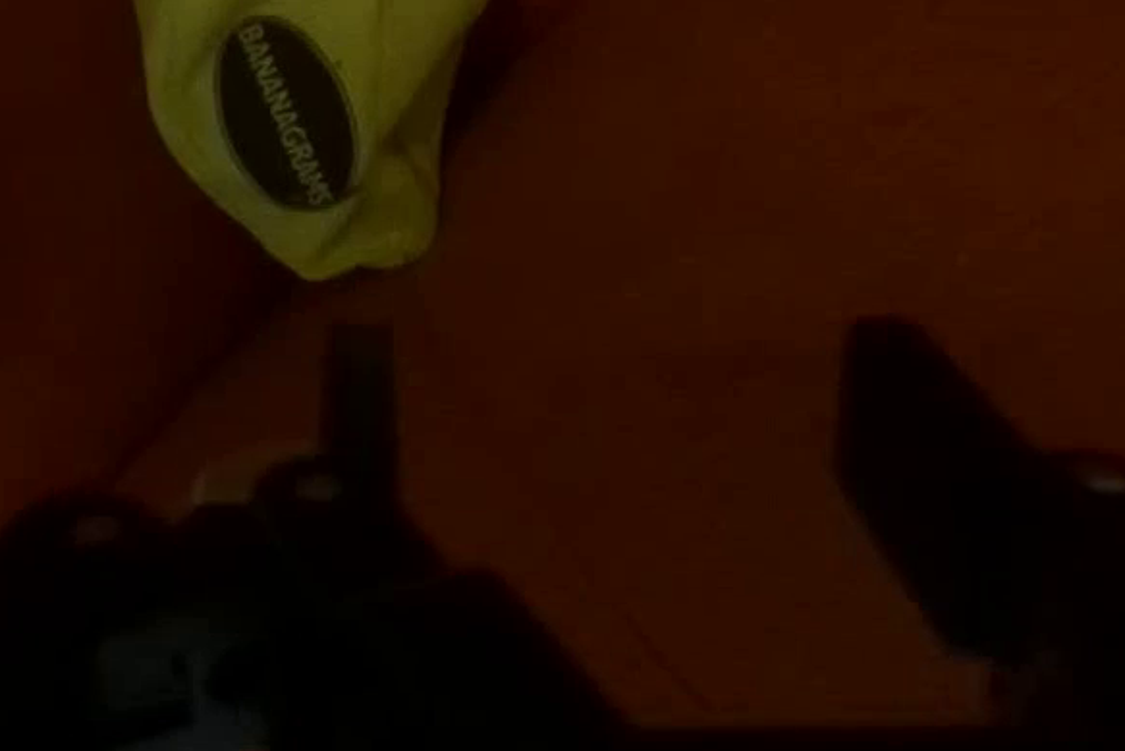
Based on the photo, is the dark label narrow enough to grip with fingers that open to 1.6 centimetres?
No.
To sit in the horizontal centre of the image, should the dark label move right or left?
right
